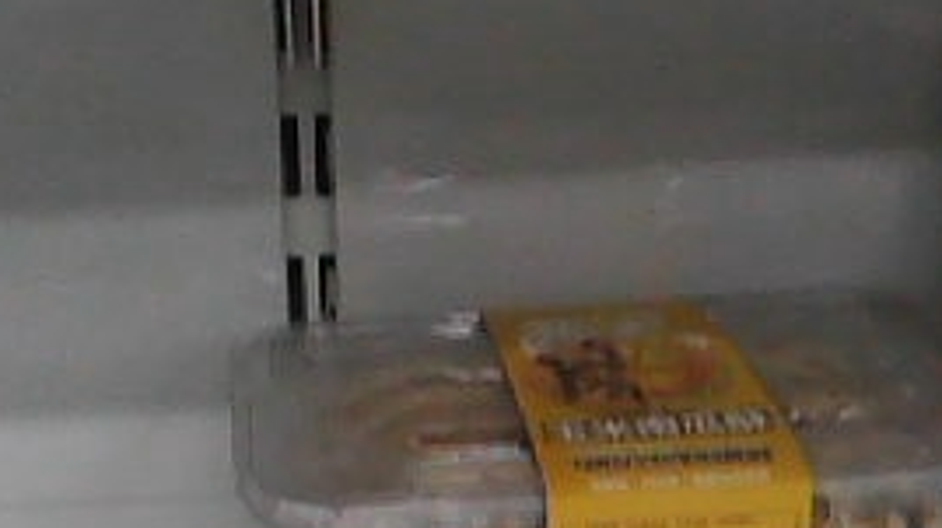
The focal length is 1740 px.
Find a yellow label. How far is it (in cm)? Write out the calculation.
Position in the image: (681, 494)
Edge pixels: (548, 524), (812, 488)
Apparent span = √((812 - 548)² + (524 - 488)²) = 266 px
True span ≈ 7.2 cm
Depth = focal length · true span / apparent span = 1740 · 7.2 / 266 = 47.1 cm
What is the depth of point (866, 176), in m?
0.605
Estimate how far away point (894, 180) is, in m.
0.604
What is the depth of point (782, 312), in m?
0.599
